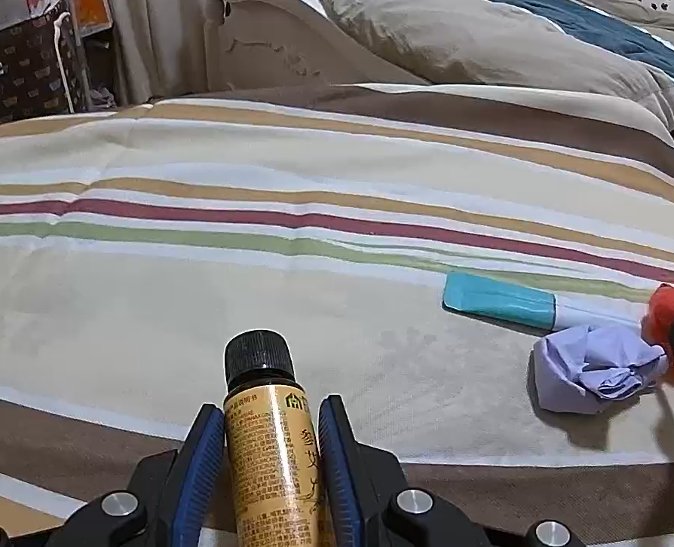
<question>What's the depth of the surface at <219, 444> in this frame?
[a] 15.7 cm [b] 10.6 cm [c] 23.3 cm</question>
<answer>[b] 10.6 cm</answer>
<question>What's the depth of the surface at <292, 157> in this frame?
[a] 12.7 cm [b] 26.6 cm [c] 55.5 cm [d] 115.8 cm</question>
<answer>[b] 26.6 cm</answer>
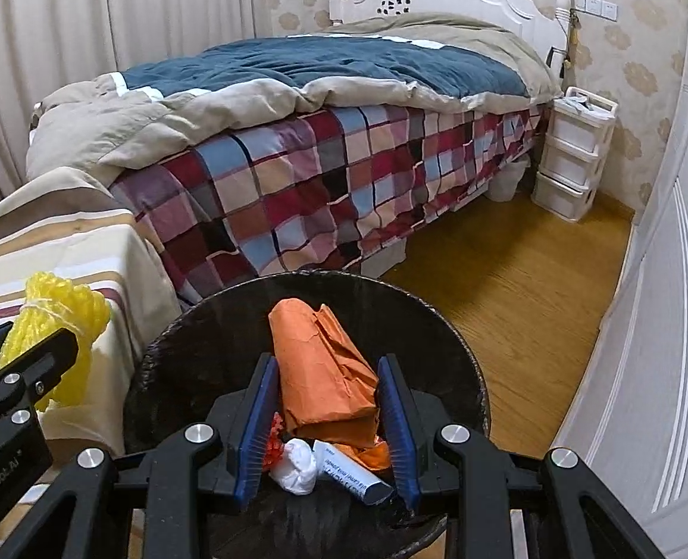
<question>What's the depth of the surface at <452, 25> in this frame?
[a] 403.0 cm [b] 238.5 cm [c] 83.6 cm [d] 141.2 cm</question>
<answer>[d] 141.2 cm</answer>
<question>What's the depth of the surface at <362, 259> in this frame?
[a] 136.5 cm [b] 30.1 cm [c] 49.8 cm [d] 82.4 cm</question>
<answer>[d] 82.4 cm</answer>
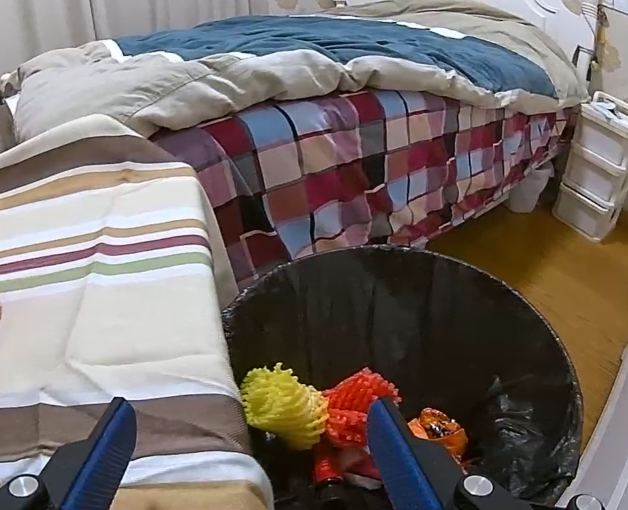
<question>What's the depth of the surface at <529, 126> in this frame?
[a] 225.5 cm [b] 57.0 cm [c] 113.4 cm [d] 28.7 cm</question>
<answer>[c] 113.4 cm</answer>
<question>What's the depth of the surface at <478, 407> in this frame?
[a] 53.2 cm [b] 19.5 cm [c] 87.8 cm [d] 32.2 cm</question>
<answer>[d] 32.2 cm</answer>
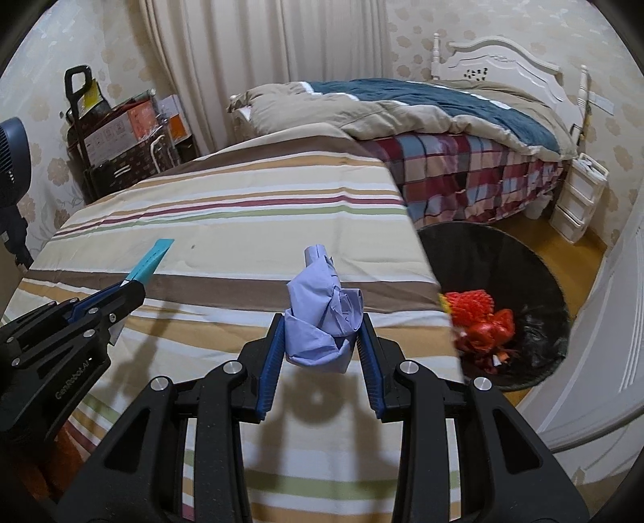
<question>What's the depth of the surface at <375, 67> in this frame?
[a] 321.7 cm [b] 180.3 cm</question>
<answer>[b] 180.3 cm</answer>
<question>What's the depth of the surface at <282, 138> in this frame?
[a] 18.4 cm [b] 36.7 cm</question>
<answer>[b] 36.7 cm</answer>
